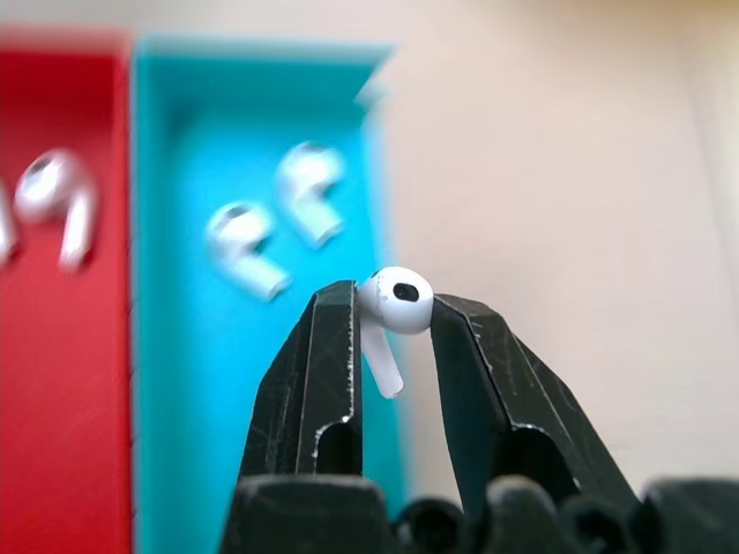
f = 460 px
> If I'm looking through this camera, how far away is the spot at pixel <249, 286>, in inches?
Roughly 6.3in from the viewpoint.
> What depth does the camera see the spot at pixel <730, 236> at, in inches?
Its depth is about 8.5in.
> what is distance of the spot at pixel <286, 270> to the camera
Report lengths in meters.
I'd estimate 0.167m.
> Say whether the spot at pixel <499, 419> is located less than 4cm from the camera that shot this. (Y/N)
N
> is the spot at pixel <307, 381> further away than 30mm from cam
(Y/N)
Y
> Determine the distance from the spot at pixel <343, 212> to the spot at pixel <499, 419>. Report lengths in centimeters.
About 12.6cm, straight-line.
